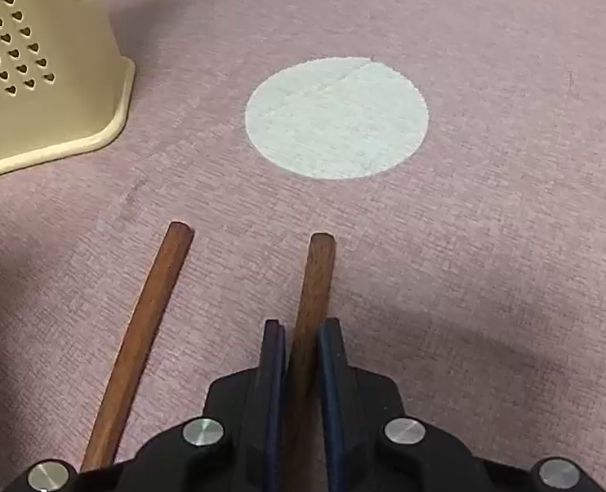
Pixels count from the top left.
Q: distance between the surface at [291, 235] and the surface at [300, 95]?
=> 67 mm
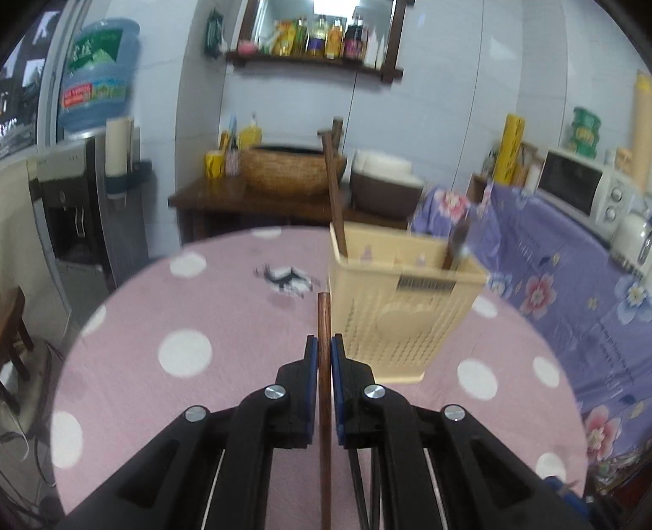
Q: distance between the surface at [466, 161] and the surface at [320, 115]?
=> 768 mm
